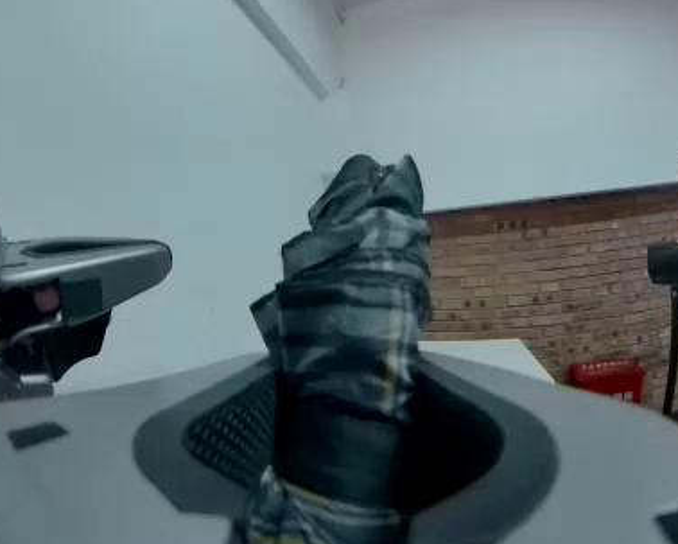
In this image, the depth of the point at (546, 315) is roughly one thousand two hundred seventy-five millimetres.
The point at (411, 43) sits one thousand three hundred seventy-seven millimetres from the camera.
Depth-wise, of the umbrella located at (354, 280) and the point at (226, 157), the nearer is the umbrella located at (354, 280).
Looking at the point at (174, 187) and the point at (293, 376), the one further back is the point at (174, 187).
